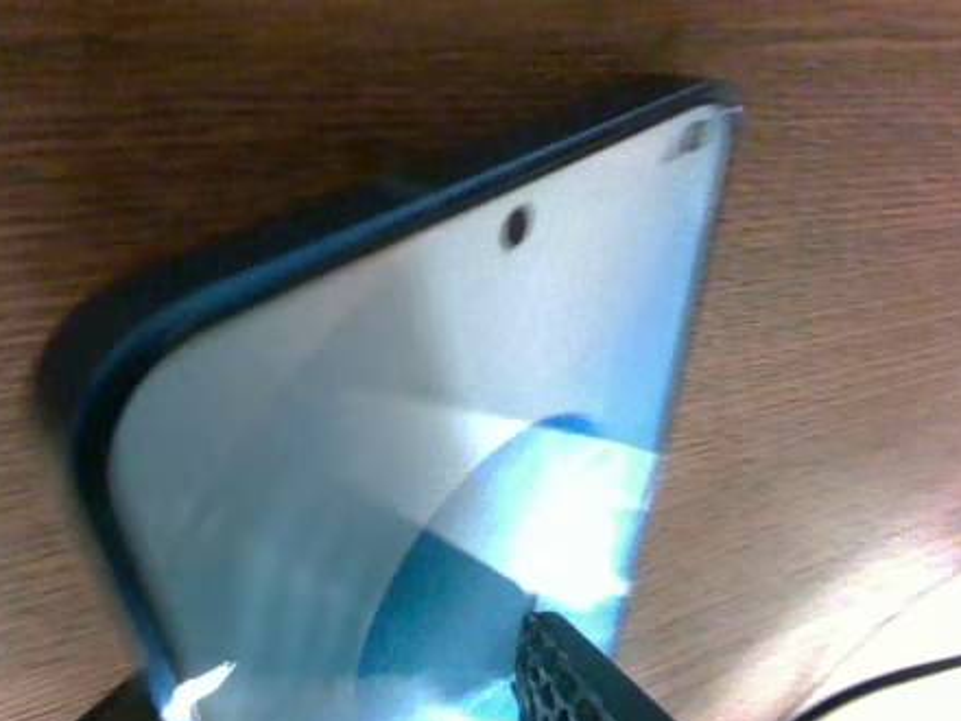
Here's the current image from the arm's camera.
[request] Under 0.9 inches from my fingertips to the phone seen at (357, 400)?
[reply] Nope.
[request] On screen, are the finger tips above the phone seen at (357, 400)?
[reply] Nope.
